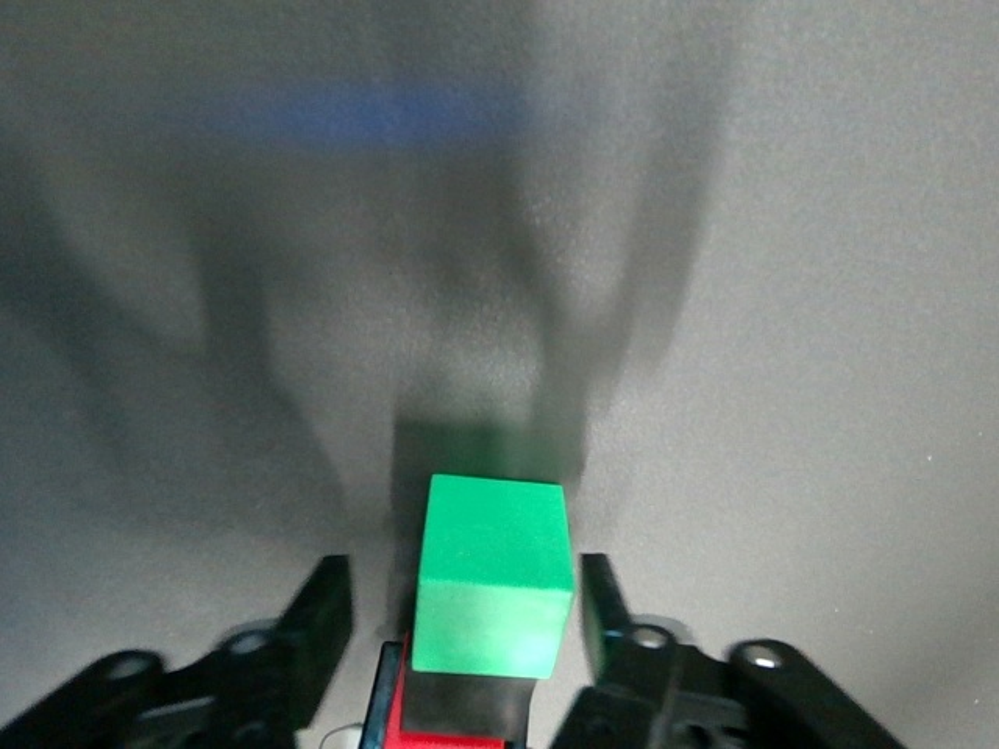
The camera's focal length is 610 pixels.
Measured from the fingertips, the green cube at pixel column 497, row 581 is 4 cm away.
